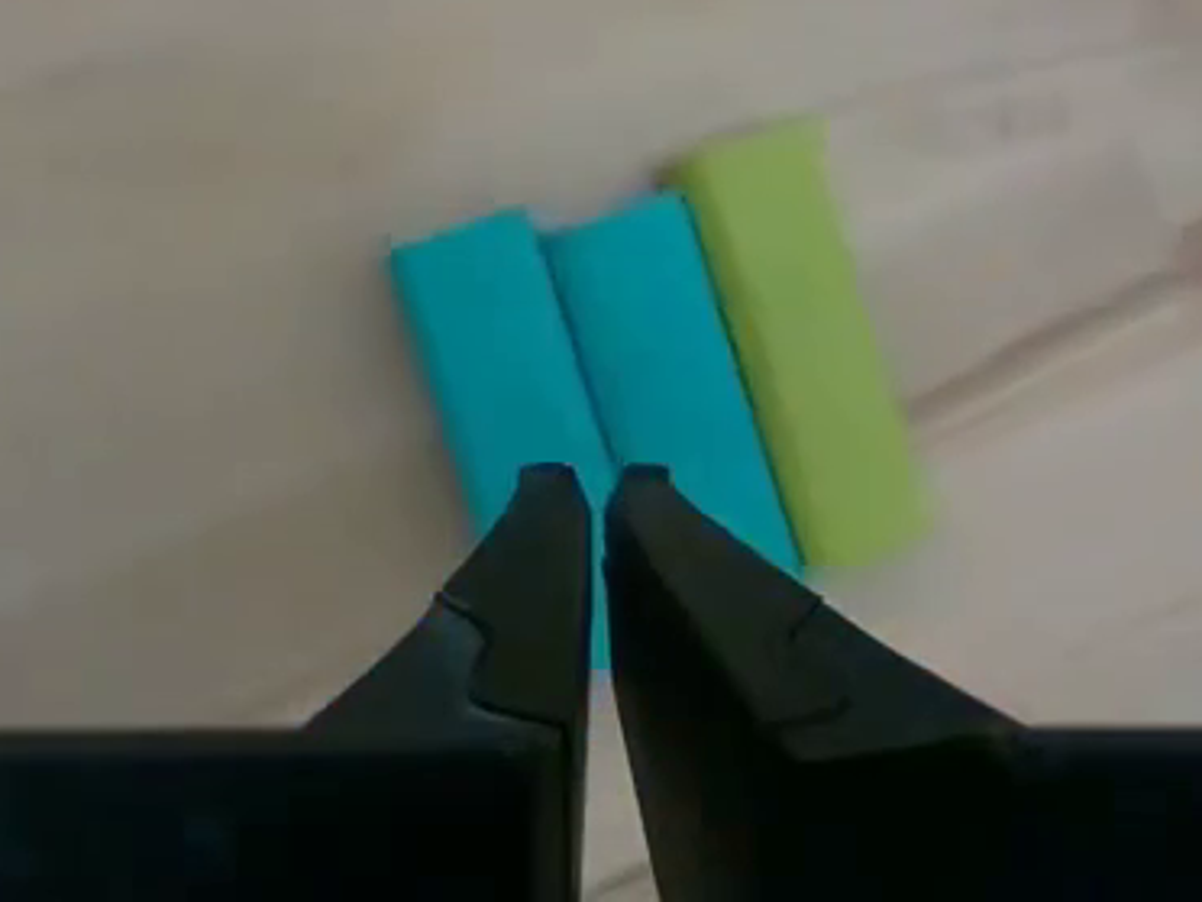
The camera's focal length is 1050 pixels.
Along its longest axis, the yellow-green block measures 7.5 centimeters.
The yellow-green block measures 2.3 centimeters across.
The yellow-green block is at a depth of 17.8 centimeters.
